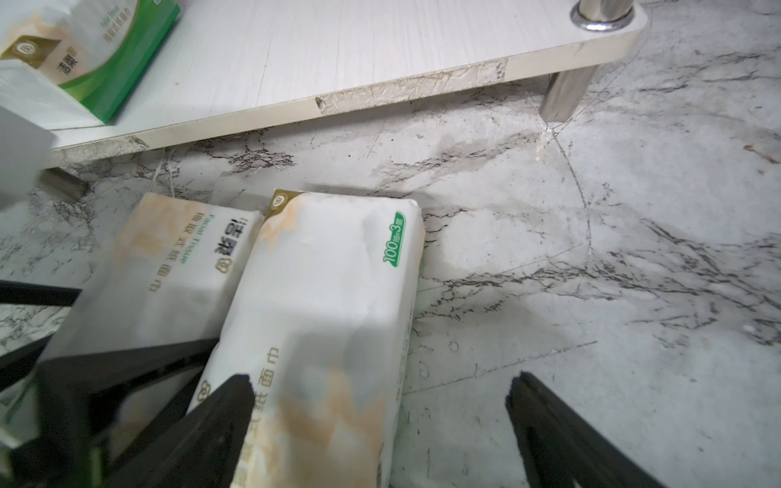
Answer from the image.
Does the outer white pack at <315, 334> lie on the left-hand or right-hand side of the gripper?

left

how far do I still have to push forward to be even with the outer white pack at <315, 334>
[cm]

2.7 centimetres

